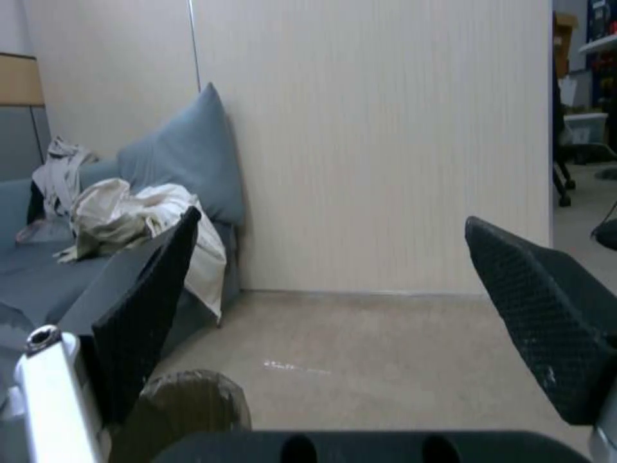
Between pixel 283,30 and pixel 558,226, the one more in the foreground is pixel 283,30.
The Euclidean distance from pixel 283,30 to pixel 563,429 measures 117.7 cm.
Of pixel 191,326 and pixel 252,359, the camera is closer to pixel 252,359.
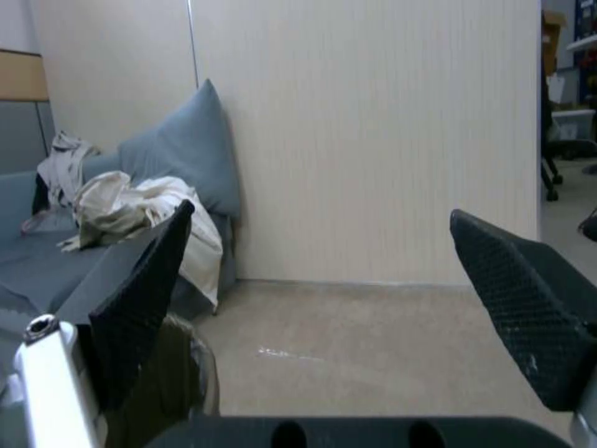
Between pixel 154,65 and pixel 216,140, the one more in the foreground is pixel 216,140.
The Euclidean distance from pixel 205,302 to pixel 316,333 measures 50.2 cm.
Of pixel 205,302 and pixel 316,333, the camera is closer to pixel 316,333.
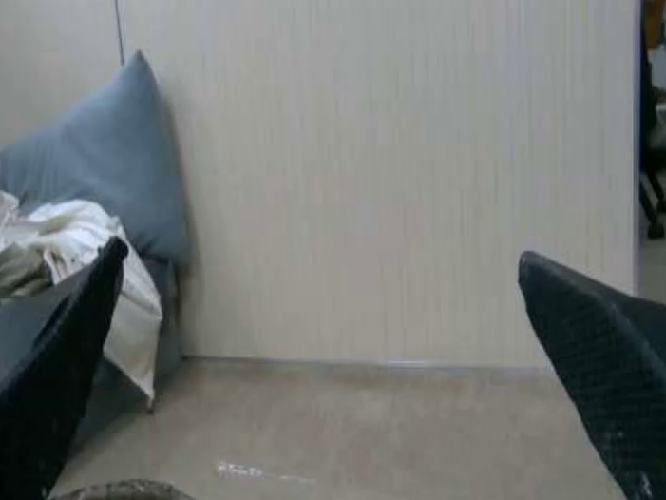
Between pixel 363,431 and pixel 281,147, the one more in the foreground is pixel 363,431.
The Euclidean distance from pixel 187,307 to pixel 363,431 measures 66.2 cm.
Of pixel 303,116 and pixel 187,307, the camera is closer to pixel 303,116.
